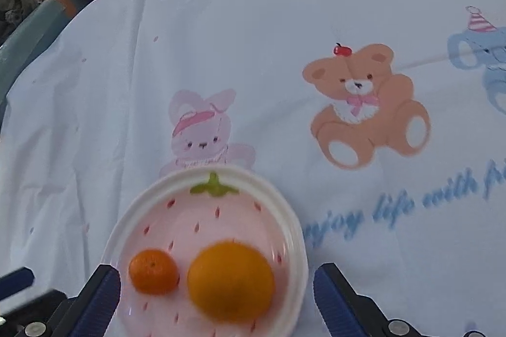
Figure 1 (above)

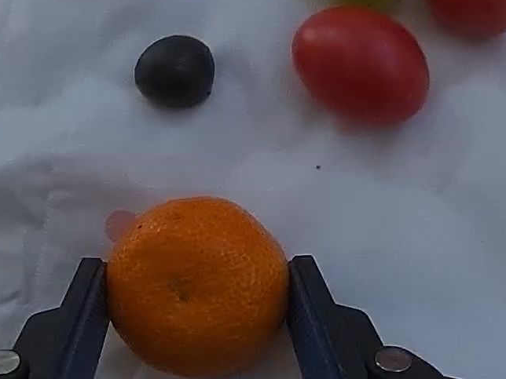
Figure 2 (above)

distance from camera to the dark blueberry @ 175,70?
141 mm

